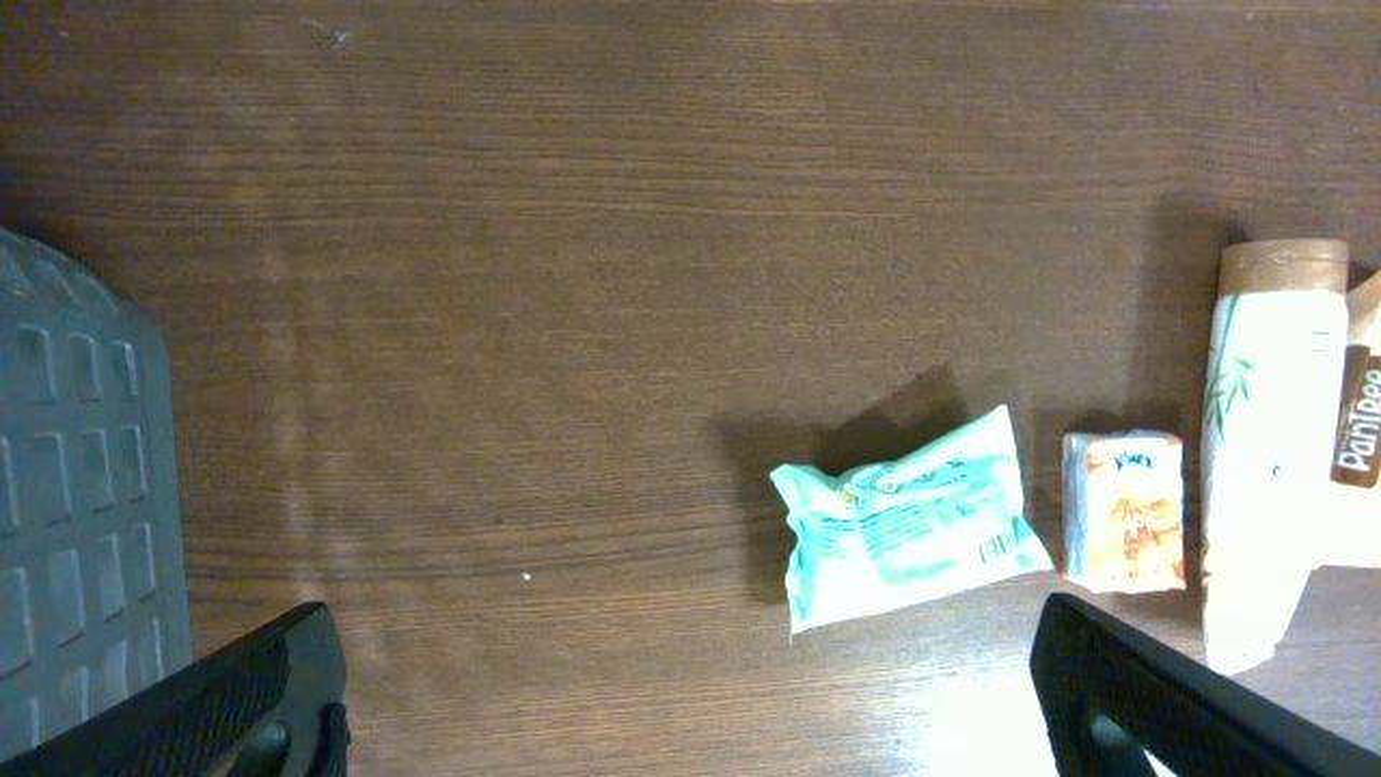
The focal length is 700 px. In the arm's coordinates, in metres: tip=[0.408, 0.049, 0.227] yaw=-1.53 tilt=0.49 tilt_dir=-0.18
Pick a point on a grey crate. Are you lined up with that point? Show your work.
Grey crate: pixel (76, 497)
Spot straight below the gripper: (632, 472)
Error right in the image ≈ -0.183 m
Error up in the image ≈ 0.000 m
Image right, in the arm's axes = (cos(yaw), sin(yaw)) = (cos(-1.53), sin(-1.53)) = (0.041, -0.999)
Image up, in the arm's axes = (-sin(yaw), cos(yaw)) = (0.999, 0.041)
Move = error right × image right + error up × image up = -0.183 × (0.041, -0.999) + 0.000 × (0.999, 0.041) = (-0.008, 0.183) m
Goal = tip + move = (0.408, 0.049) + (-0.008, 0.183) = (0.400, 0.232) m
Length of the move = √((-0.008)² + 0.183²) = 0.183 m
Lined up (within 0.02 m)? 0.183 ≥ 0.02, so no
